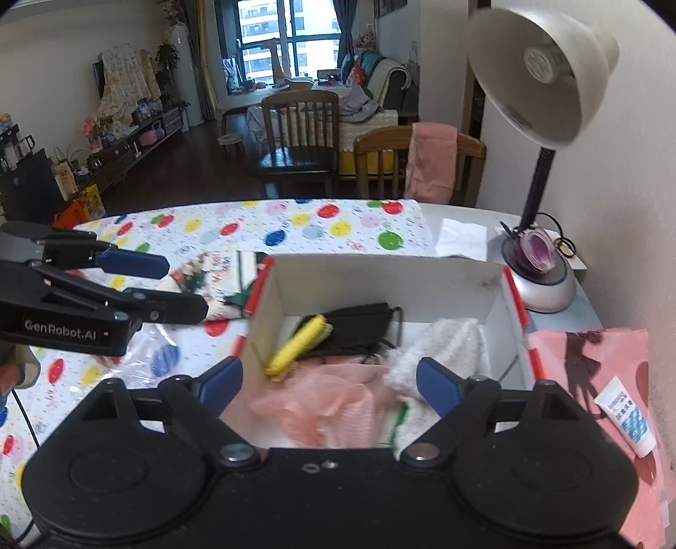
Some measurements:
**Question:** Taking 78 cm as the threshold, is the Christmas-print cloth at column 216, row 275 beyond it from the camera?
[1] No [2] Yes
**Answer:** 1

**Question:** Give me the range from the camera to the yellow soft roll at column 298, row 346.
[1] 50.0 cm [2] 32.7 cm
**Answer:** 2

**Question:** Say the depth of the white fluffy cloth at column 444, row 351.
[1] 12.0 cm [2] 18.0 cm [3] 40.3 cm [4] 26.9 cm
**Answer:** 4

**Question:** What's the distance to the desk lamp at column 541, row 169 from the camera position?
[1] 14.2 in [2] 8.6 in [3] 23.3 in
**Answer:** 1

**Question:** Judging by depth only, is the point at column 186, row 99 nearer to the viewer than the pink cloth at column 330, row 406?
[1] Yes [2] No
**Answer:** 2

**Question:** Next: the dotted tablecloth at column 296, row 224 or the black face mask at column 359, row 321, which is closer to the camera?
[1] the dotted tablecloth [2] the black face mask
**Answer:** 2

